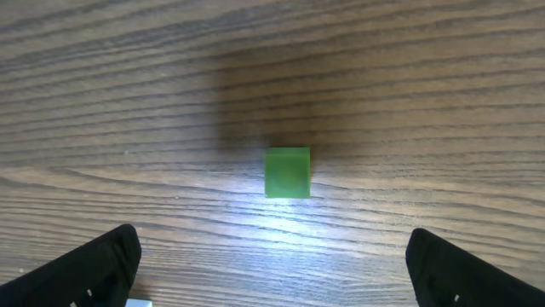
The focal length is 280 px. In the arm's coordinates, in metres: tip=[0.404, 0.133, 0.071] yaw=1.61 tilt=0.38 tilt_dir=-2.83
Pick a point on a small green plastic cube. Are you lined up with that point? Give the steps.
Small green plastic cube: pixel (287, 172)
Spot straight below the gripper: (284, 196)
Gap right in the picture ≈ 0.001 m
Gap up in the picture ≈ 0.014 m
Picture right, in the arm's axes = (cos(yaw), sin(yaw)) = (cos(1.61), sin(1.61)) = (-0.039, 0.999)
Picture up, in the arm's axes = (-sin(yaw), cos(yaw)) = (-0.999, -0.039)
Move = gap right * picture right + gap up * picture up = 0.001 * (-0.039, 0.999) + 0.014 * (-0.999, -0.039) = (-0.014, 0.000) m
Goal = tip + move = (0.404, 0.133) + (-0.014, 0.000) = (0.390, 0.133) m
Distance to move = sqrt((-0.014)^2 + 0.000^2) = 0.014 m
Lined up (within 0.02 m)? 0.014 < 0.02, so yes
